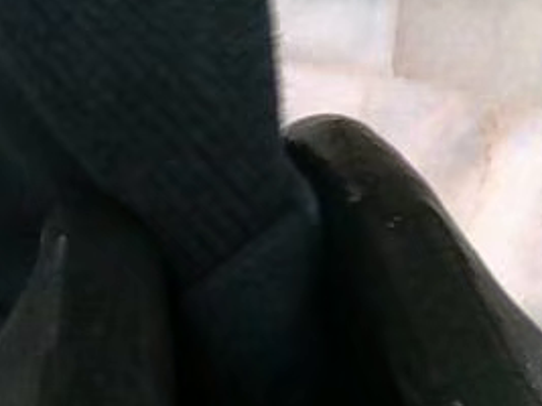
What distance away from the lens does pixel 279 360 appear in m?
0.069

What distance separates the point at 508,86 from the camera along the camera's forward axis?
1010mm

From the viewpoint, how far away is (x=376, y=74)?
993 millimetres

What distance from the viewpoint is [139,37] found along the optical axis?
61mm

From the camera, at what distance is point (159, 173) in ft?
0.211

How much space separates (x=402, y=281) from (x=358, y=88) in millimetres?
933

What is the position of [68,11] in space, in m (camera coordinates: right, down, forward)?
(-0.015, -0.014, 0.061)

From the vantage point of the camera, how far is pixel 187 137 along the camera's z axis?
6.4cm

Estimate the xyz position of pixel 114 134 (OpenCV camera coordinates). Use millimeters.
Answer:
(-12, -5, 63)

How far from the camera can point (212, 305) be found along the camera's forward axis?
67 mm

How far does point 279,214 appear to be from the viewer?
69 mm

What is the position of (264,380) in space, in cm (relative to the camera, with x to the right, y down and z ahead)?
(-0.1, 1.5, 6.9)

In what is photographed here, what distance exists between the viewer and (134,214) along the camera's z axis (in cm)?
6.7
